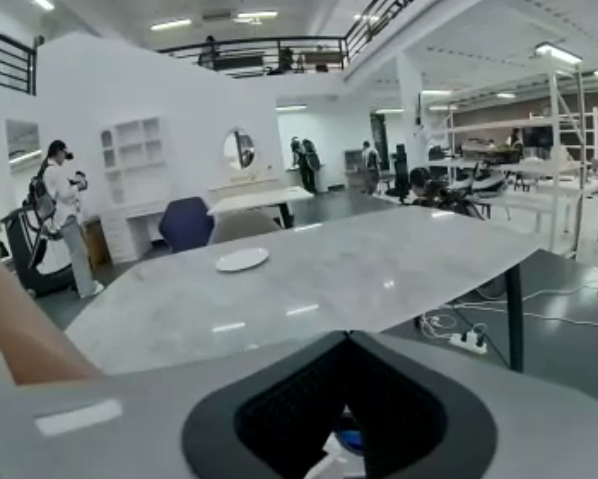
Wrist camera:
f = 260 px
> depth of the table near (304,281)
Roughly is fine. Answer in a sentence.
From the viewpoint of this photo, the table near (304,281) is 22 inches away.
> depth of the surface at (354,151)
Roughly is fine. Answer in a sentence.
From the viewpoint of this photo, the surface at (354,151) is 202 inches away.
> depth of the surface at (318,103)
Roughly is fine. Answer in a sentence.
From the viewpoint of this photo, the surface at (318,103) is 192 inches away.
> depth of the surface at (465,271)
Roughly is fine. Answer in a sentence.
From the viewpoint of this photo, the surface at (465,271) is 17 inches away.
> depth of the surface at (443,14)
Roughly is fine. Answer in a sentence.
From the viewpoint of this photo, the surface at (443,14) is 72 inches away.
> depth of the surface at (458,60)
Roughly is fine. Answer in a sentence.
From the viewpoint of this photo, the surface at (458,60) is 122 inches away.
